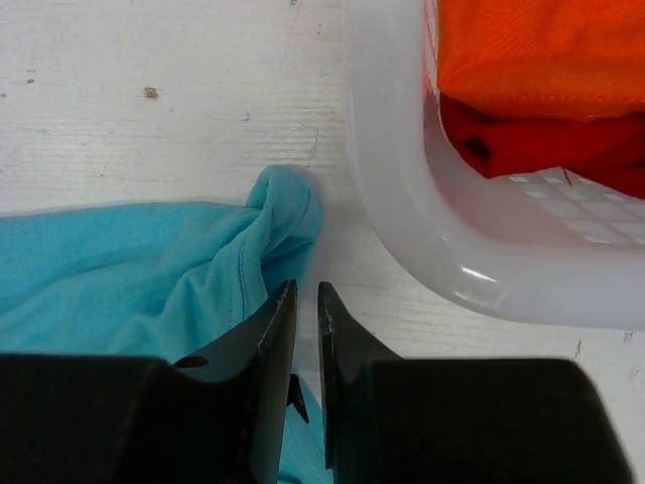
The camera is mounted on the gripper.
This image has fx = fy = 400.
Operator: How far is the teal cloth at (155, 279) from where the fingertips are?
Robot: About 69 mm.
